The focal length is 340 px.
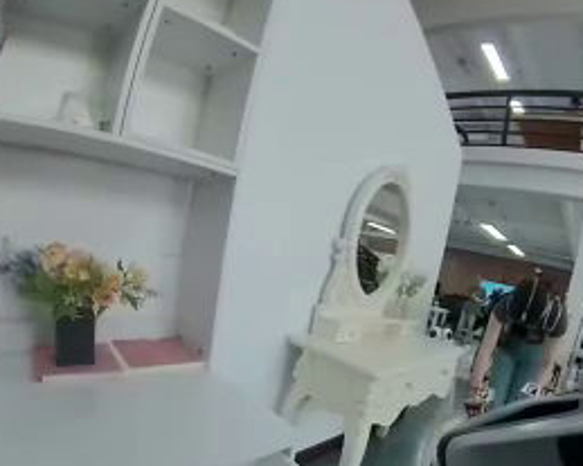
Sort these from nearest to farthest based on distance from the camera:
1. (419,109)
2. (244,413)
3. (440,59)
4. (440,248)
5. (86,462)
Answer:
(86,462)
(244,413)
(419,109)
(440,248)
(440,59)

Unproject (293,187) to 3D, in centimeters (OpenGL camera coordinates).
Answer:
(0.8, 17.2, -133.3)

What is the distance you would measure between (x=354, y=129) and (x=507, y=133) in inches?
142.03

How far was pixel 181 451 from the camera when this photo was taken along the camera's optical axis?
465mm

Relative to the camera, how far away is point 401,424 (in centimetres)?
213.7

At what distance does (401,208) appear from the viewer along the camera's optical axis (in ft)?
5.98

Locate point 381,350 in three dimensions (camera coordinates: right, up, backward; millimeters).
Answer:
(394, -500, -1384)

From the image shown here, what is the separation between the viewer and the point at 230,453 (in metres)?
0.48

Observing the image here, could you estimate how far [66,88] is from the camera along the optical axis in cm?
79.3

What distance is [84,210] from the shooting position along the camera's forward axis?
849 millimetres

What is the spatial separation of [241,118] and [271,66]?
0.45 m

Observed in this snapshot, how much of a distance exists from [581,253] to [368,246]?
9.611ft

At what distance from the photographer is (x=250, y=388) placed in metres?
1.25

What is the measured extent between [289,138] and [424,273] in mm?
1354

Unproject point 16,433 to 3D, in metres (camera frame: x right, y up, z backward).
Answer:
(-0.462, -0.287, -0.410)

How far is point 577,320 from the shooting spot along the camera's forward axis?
9.176ft

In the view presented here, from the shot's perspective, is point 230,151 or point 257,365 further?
point 257,365

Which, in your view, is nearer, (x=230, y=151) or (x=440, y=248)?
(x=230, y=151)

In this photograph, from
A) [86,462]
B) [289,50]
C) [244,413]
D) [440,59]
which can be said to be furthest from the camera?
[440,59]

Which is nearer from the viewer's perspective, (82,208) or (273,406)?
(82,208)

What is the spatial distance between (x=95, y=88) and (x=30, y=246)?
0.42m

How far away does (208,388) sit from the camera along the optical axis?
0.73m

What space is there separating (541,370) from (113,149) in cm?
196.9
